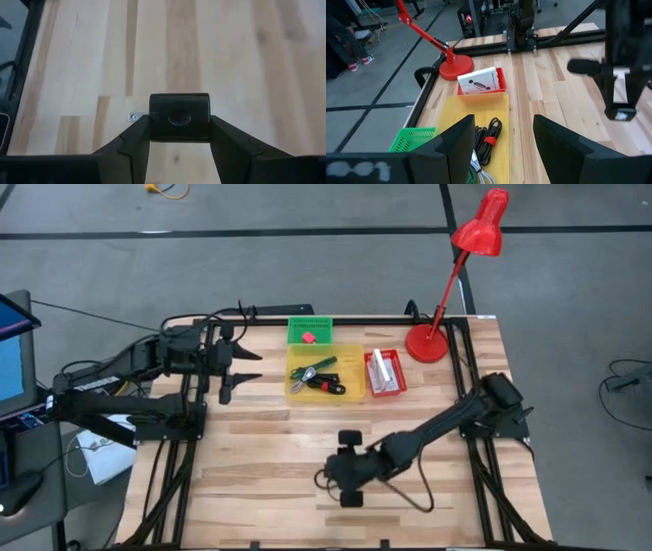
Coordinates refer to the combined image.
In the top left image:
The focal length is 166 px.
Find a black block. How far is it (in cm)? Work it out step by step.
Location: (178, 108)
Endpoints: (149, 118), (210, 118)
Apparent span = 210 - 149 = 61 px
True span ≈ 3.7 cm
Depth = focal length × true span / apparent span = 166 × 3.7 / 61 = 10.1 cm
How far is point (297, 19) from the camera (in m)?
0.250
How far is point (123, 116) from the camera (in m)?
0.204
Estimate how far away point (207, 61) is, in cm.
22.7
